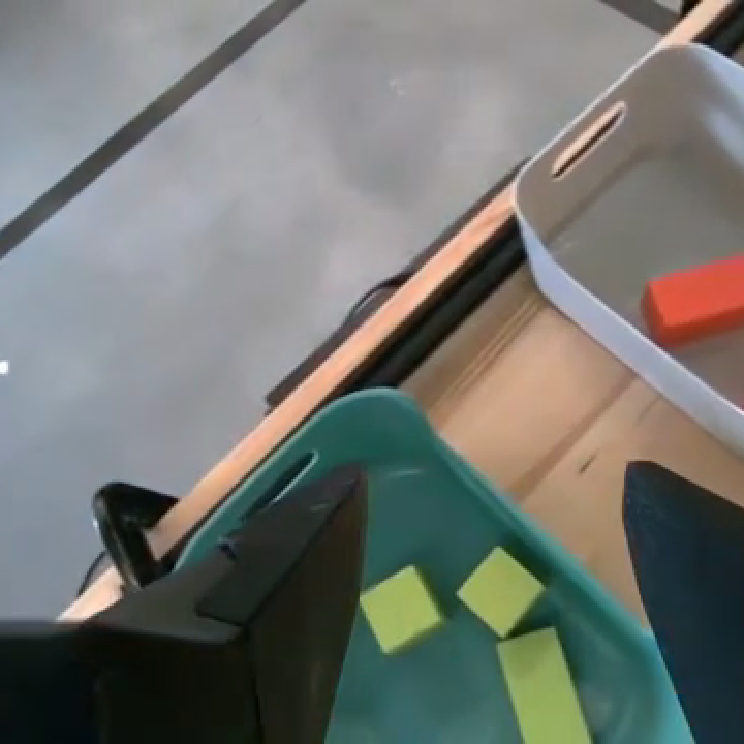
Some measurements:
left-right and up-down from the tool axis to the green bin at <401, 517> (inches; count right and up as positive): [-1.4, -5.3]
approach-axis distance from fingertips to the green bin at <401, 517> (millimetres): 212
